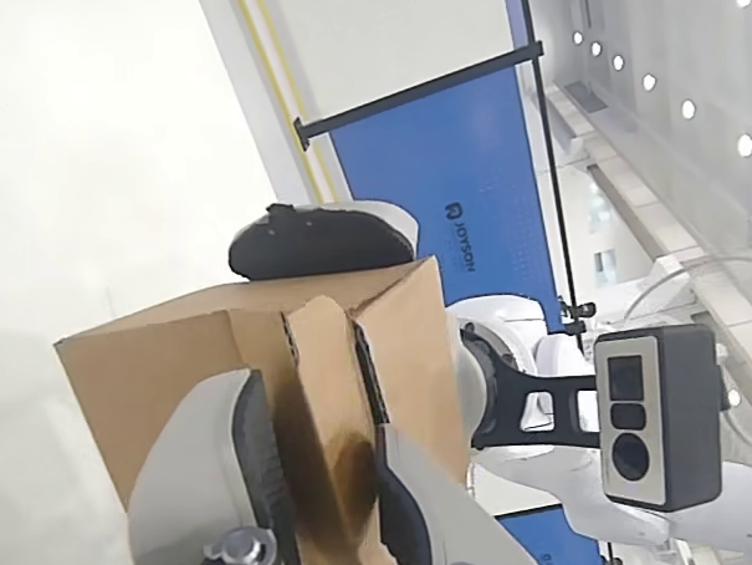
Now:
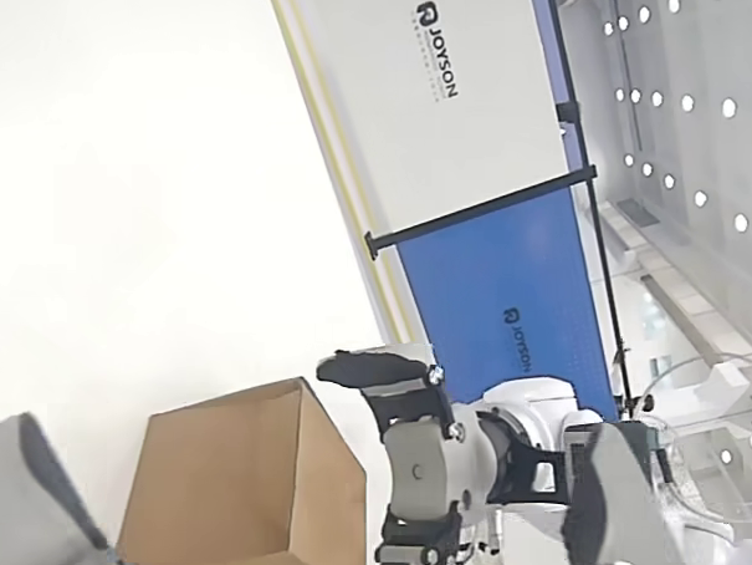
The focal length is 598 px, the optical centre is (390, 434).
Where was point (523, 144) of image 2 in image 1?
[466, 17]
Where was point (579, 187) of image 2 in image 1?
[525, 67]
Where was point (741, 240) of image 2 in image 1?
[687, 127]
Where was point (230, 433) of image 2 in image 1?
moved
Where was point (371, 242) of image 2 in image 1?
[301, 129]
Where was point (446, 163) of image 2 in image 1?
[380, 38]
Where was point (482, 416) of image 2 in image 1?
moved
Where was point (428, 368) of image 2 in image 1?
moved
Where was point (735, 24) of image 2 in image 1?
out of view
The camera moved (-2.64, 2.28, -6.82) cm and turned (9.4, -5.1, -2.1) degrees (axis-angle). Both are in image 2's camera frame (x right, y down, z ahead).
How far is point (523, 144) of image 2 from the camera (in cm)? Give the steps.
Match in image 1: (466, 17)
Lens distortion: too large to triangulate
Depth ≈ 273.2 cm
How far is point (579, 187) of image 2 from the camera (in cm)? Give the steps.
Match in image 1: (525, 67)
Lens distortion: too large to triangulate
Depth ≈ 283.4 cm
